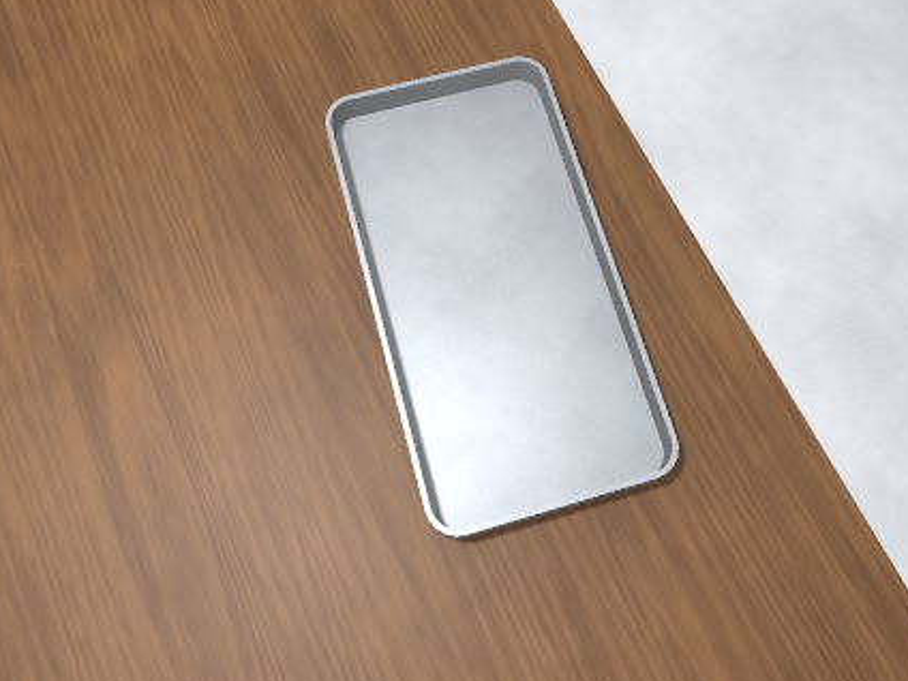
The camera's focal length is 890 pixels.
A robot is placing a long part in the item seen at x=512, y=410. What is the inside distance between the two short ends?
166 mm
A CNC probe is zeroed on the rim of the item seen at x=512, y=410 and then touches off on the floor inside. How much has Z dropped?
14 mm
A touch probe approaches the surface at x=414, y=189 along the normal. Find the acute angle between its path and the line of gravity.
0°
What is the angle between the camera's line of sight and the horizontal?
74°
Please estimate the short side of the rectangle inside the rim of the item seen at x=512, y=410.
84 mm
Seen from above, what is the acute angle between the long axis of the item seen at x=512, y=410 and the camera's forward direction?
14°
